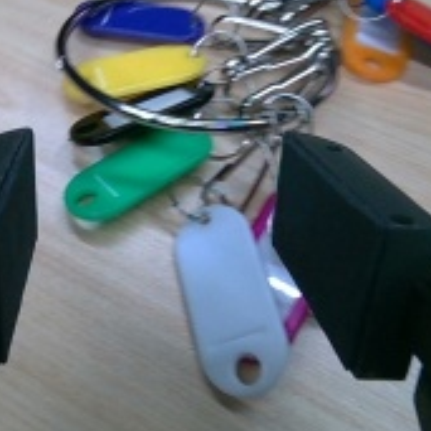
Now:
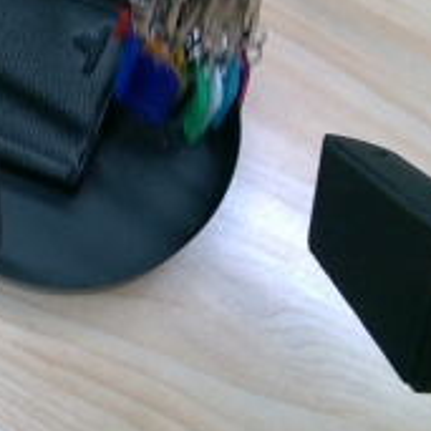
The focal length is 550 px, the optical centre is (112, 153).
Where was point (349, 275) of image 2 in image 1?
on the gripper
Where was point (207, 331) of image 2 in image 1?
out of view
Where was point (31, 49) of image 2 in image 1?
out of view
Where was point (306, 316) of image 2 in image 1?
out of view
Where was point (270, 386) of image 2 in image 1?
out of view
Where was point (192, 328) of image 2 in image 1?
out of view
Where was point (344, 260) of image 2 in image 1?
on the gripper
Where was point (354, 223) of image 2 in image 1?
on the gripper
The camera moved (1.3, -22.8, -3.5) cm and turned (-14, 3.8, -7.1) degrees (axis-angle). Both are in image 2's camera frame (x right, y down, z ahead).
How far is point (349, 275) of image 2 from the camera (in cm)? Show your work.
Match in image 1: it moves with the camera, so can't triangulate
Estimated depth ≈ 9.2 cm
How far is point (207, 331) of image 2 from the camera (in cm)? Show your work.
Match in image 1: out of view, so can't triangulate
Estimated depth ≈ 24.2 cm
